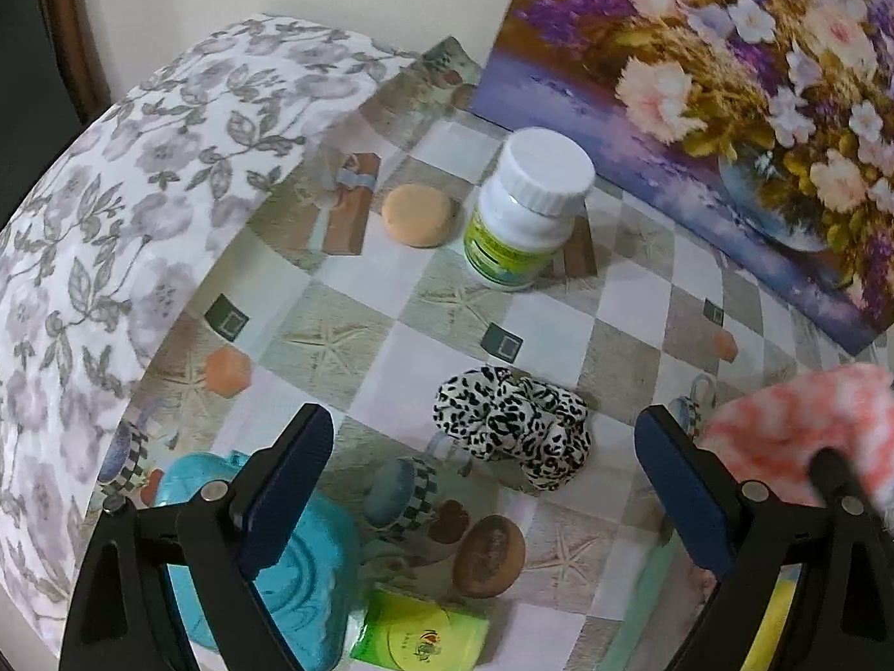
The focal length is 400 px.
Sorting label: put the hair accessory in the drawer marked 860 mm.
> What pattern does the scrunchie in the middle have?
It has a black-and-white leopard-spot print.
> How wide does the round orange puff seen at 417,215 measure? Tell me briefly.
The breadth of the round orange puff seen at 417,215 is about 5.3 centimetres.
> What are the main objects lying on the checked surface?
White bottle, scrunchie, teal case, green packet, flower picture
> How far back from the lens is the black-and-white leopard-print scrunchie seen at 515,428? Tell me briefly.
The z-distance from the camera to the black-and-white leopard-print scrunchie seen at 515,428 is 20.0 centimetres.
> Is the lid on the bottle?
Yes, it's on
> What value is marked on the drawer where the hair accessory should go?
860 mm
